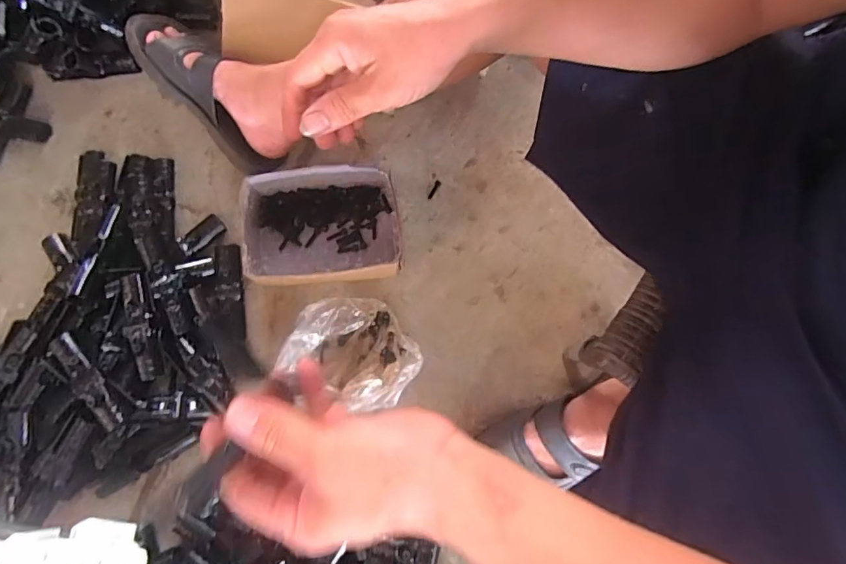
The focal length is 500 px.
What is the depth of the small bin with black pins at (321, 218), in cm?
67.7
